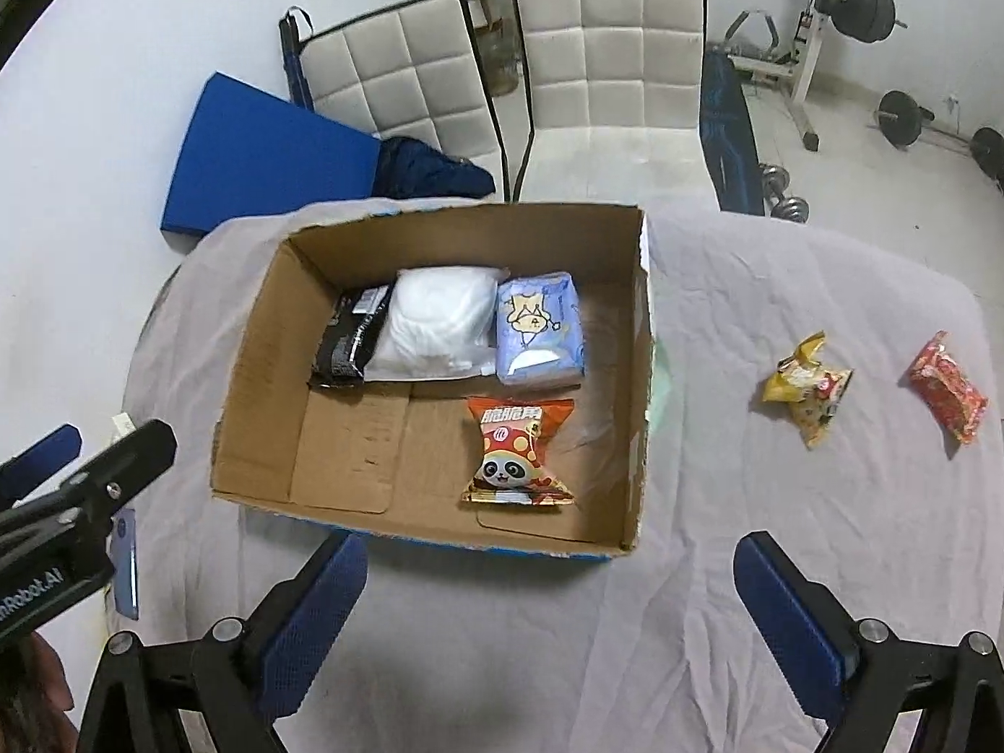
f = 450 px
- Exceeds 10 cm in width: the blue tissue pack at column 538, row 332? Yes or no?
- No.
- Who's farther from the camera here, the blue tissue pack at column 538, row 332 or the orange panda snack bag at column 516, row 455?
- The blue tissue pack, it's more distant.
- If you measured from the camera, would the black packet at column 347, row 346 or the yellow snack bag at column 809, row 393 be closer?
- The yellow snack bag, I think.
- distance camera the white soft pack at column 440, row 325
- Somewhere near 0.35 m.
